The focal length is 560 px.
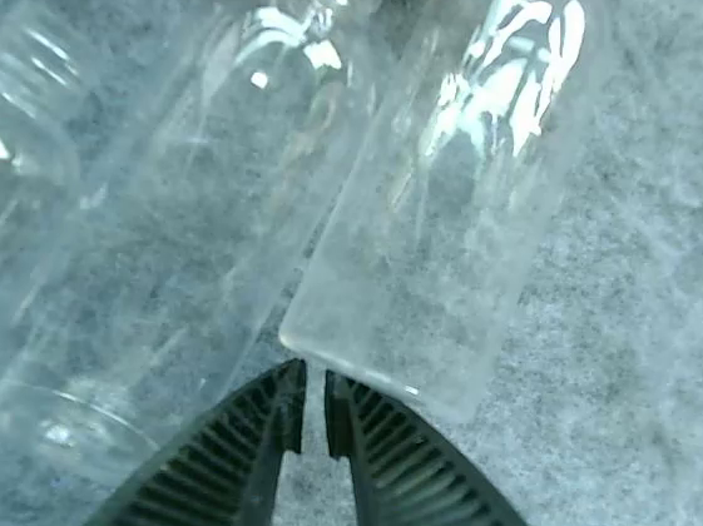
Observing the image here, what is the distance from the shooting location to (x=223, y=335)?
0.417 feet

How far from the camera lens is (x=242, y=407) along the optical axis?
0.106m

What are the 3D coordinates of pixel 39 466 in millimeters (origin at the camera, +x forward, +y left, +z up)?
(118, 65, -43)

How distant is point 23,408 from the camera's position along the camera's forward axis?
11.9 cm

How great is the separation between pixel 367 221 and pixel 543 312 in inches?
1.97

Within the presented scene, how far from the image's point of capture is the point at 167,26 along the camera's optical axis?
13.2cm

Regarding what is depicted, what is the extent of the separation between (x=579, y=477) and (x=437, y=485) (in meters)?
0.070

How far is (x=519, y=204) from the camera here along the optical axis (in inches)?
5.60

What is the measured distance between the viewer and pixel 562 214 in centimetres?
14.4

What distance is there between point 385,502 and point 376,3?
0.114m

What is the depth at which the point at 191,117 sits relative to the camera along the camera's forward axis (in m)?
0.131

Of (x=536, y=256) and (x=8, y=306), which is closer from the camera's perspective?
(x=8, y=306)

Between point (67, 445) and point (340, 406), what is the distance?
60 mm

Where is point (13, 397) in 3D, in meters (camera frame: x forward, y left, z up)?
(0.119, 0.071, -0.028)

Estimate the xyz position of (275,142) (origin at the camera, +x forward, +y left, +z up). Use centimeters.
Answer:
(13.3, 1.8, 2.8)

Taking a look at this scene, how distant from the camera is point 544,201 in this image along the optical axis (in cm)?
14.3

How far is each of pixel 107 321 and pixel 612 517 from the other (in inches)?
5.12

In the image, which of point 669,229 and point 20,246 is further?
point 669,229

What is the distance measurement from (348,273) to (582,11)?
0.093 metres

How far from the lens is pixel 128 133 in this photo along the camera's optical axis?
128mm
